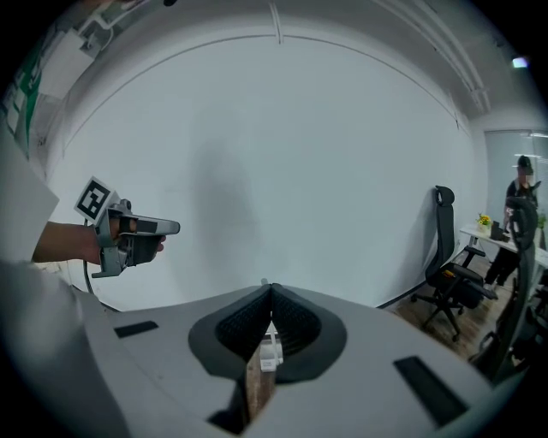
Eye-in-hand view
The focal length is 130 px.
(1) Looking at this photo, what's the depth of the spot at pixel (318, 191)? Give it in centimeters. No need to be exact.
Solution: 59 cm
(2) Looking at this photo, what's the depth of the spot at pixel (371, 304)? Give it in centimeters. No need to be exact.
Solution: 81 cm
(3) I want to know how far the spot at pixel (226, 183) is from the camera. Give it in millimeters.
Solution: 555 mm
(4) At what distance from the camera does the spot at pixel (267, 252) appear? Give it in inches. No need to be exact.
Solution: 25 in
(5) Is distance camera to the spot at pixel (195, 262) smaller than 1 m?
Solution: yes
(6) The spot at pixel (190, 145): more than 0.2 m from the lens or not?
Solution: yes
